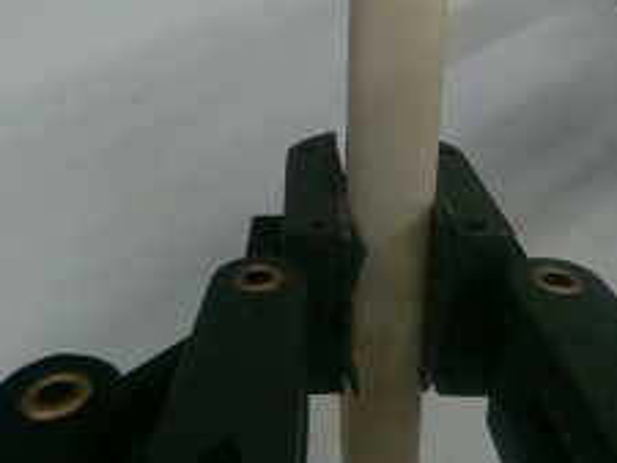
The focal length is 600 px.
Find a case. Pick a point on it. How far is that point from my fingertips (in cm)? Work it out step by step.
Where the fingertips would meet: pixel (368, 187), depth: about 11.4 cm
Case: pixel (401, 26), depth: about 7.8 cm
Ahead = object depth - fingertip depth = 7.8 - 11.4 = -3.6 cm
Right of the fingertips: about 0.1 cm
Down from the fingertips: about -2.3 cm
Distance = sqrt(ahead^2 + right^2 + down^2) = sqrt((-3.6)^2 + 0.1^2 + (-2.3)^2) = 4.3 cm
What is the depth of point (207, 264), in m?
0.203
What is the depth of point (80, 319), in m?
0.190
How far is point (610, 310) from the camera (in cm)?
6.7
